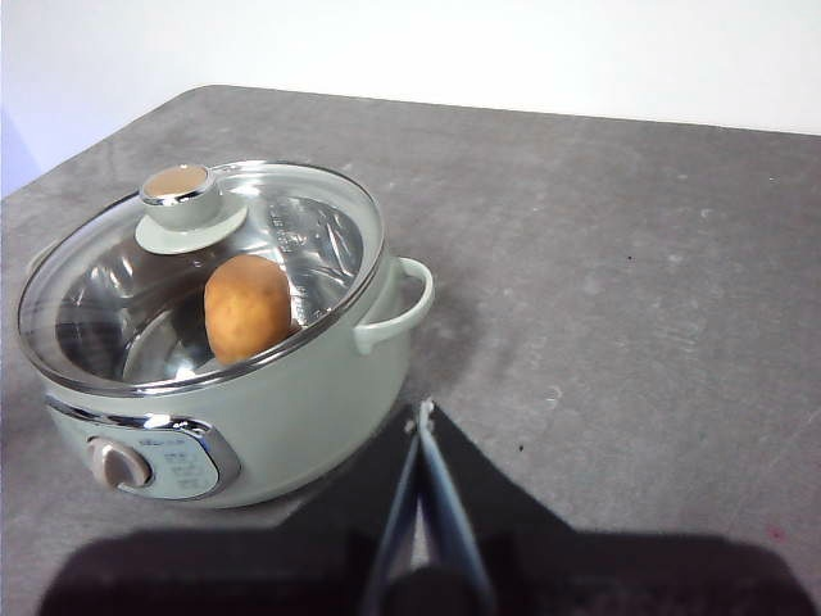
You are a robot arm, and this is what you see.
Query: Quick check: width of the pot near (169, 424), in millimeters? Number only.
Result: 234
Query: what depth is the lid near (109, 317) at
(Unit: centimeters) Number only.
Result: 43.2
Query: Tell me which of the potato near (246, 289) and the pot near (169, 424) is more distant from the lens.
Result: potato
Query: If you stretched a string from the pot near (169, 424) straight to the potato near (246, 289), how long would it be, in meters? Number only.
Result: 0.117
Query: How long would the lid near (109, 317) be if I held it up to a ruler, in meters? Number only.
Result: 0.236
